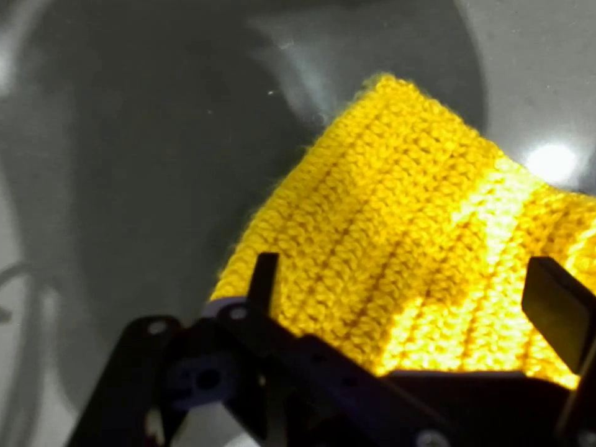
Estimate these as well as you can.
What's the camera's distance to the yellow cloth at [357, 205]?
20.8 cm
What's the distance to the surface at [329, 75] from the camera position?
24.2 cm
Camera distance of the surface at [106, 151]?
23.4 cm
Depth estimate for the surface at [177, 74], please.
23.7 cm
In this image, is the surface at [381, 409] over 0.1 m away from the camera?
no
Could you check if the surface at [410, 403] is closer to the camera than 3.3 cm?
no
